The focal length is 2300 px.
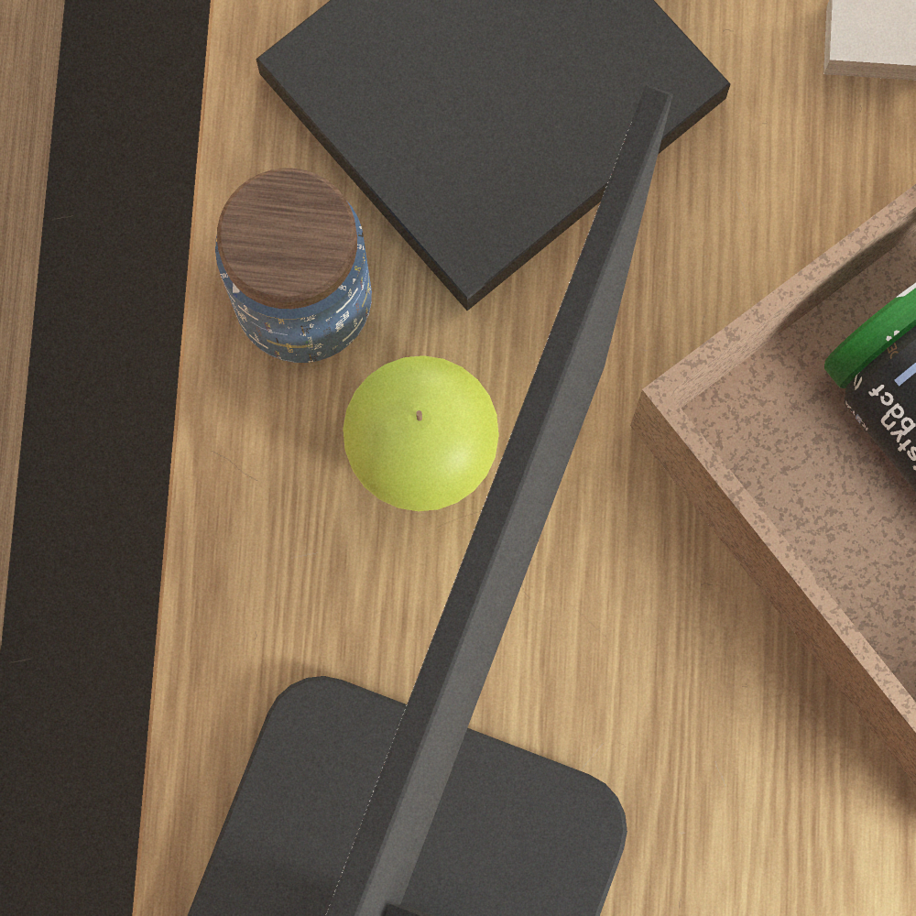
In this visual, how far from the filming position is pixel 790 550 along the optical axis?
0.98 meters

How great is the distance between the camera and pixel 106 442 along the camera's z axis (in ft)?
5.63

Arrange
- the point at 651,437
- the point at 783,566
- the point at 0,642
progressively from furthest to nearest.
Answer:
the point at 0,642 > the point at 651,437 > the point at 783,566

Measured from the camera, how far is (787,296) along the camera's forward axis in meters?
1.00

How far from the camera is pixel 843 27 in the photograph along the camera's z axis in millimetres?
1082

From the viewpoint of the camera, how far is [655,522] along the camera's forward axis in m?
1.06

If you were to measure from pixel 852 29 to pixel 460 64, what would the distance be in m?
0.18

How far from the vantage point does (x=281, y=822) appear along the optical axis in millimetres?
1020

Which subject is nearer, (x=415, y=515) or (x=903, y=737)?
(x=903, y=737)

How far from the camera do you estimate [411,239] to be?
1.07 metres

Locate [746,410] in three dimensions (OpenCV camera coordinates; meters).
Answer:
(0.134, -0.022, 1.063)

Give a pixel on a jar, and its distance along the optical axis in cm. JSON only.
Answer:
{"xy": [294, 265], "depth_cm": 97.1}

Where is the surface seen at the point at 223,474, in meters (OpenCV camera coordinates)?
(-0.108, 0.007, 1.061)

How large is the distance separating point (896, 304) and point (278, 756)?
33.7 cm

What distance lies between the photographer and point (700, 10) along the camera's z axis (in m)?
1.10

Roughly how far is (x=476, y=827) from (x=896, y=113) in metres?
0.39

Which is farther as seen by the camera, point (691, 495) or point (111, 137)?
point (111, 137)

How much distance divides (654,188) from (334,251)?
190 millimetres
